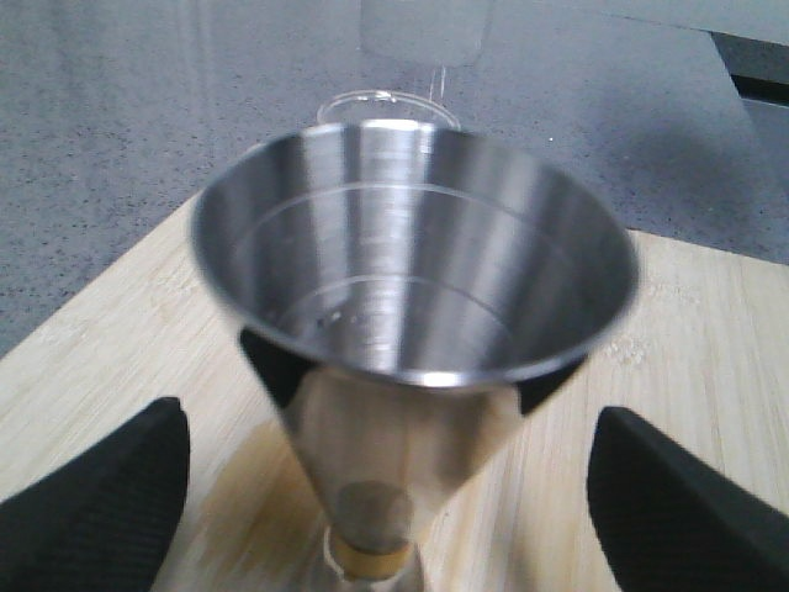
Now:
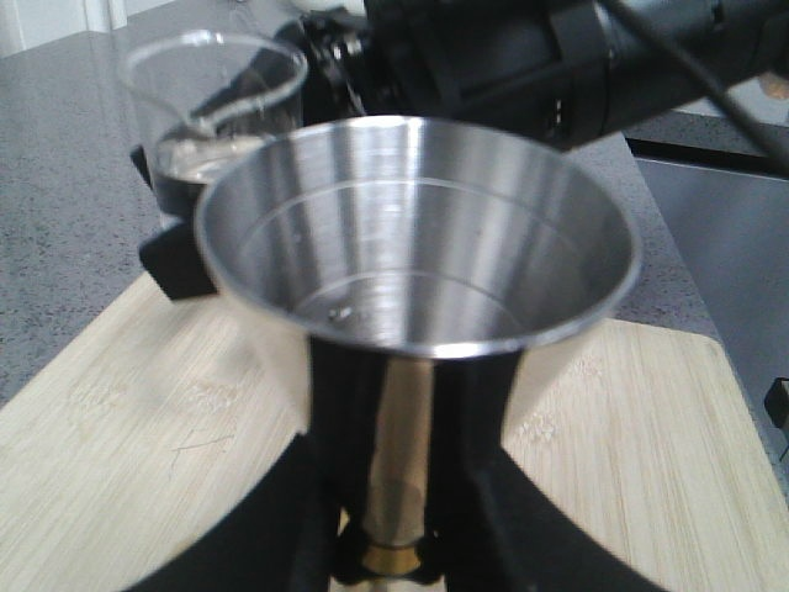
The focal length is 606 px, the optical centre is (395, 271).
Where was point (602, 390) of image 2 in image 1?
[699, 318]
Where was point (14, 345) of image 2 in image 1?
[97, 232]
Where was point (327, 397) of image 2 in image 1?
on the gripper
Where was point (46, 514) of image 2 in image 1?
[130, 385]
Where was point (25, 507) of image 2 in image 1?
[110, 377]
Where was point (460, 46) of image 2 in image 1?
moved
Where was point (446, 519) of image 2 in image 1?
on the gripper
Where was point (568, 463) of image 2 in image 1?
[660, 386]
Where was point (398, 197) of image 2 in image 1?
moved
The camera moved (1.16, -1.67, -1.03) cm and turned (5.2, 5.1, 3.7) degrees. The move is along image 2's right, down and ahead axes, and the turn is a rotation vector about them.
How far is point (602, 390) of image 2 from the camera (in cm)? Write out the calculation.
Same point in image 1: (699, 318)
Lens distortion: small
Corrected for the turn = (699, 318) rotated by (-5.2, -5.1, -3.7) degrees = (641, 353)
Disparity in x = 641 − 602 = 39 px
Pixels from centre = 641 − 395 = 246 px
Depth = (focal length × move right − pixels from centre × move ahead) ÷ disparity = (606 × 1.16 − 246 × (-1.03)) ÷ 39 = (702.96 − (-253.38)) ÷ 39 = 956.34 ÷ 39 = 24.5 cm
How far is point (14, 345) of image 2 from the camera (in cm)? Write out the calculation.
Same point in image 1: (97, 232)
Lens distortion: small
Corrected for the turn = (97, 232) rotated by (-5.2, -5.1, -3.7) degrees = (27, 309)
Disparity in y = 309 − 345 = -36 px
Pixels from centre = 309 − 271 = 38 px
Depth = (focal length × move down − pixels from centre × move ahead) ÷ disparity = (606 × (-1.67) − 38 × (-1.03)) ÷ (-36) = (-1012.02 − (-39.14)) ÷ (-36) = -972.88 ÷ (-36) = 27.0 cm
